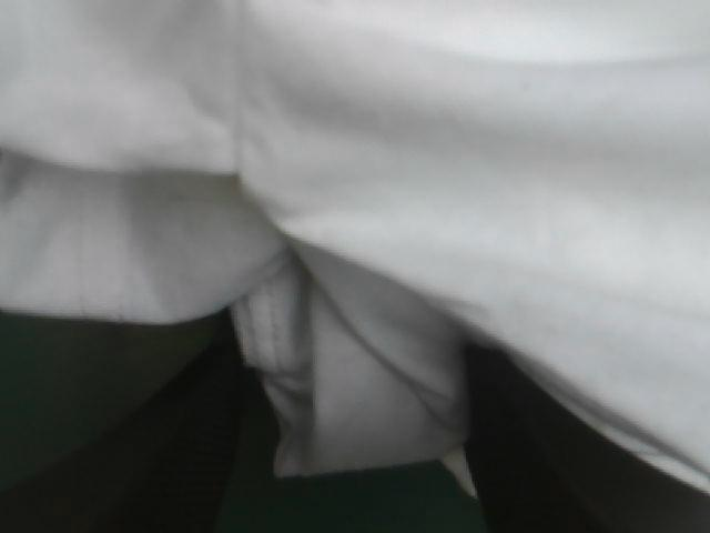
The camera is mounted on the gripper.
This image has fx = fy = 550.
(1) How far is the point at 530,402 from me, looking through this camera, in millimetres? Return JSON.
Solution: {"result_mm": 90}
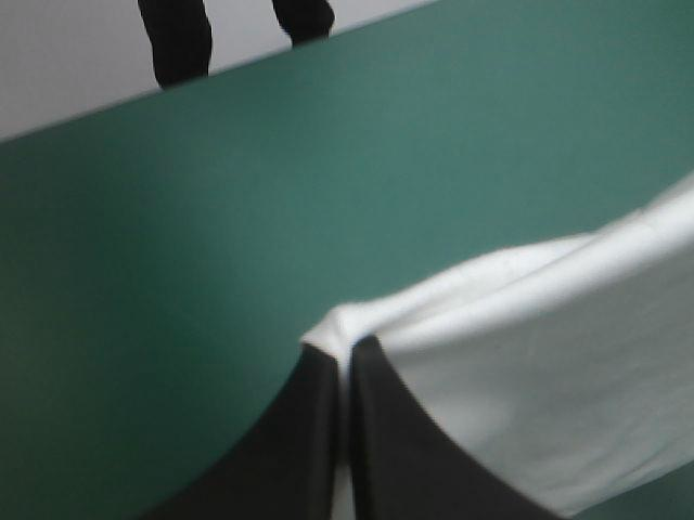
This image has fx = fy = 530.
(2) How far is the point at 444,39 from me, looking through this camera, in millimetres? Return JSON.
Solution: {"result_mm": 600}
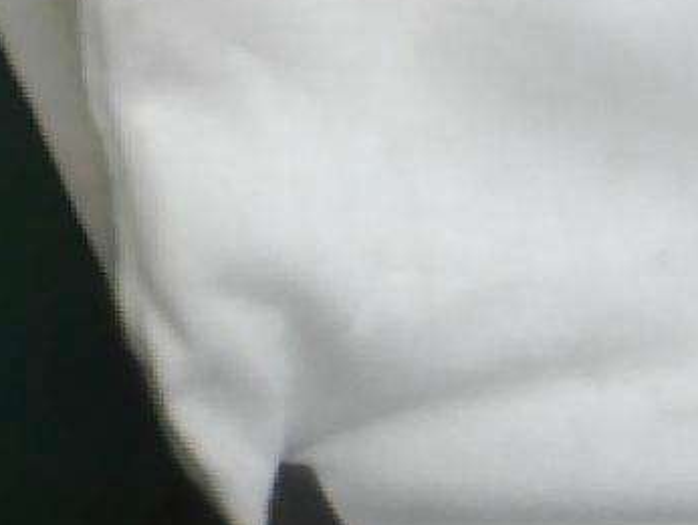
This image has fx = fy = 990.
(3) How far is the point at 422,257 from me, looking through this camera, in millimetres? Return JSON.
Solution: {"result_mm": 111}
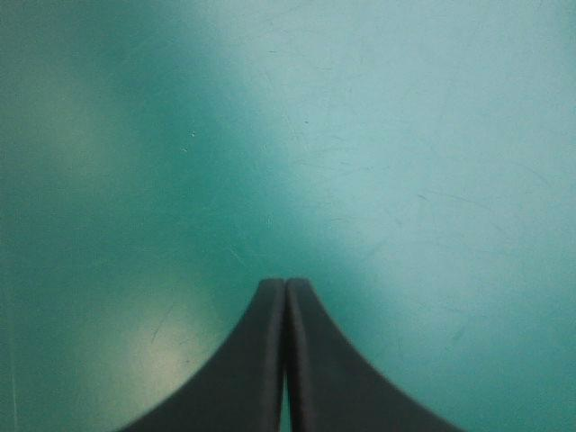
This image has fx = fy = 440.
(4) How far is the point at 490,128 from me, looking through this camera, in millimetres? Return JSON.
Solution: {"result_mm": 325}
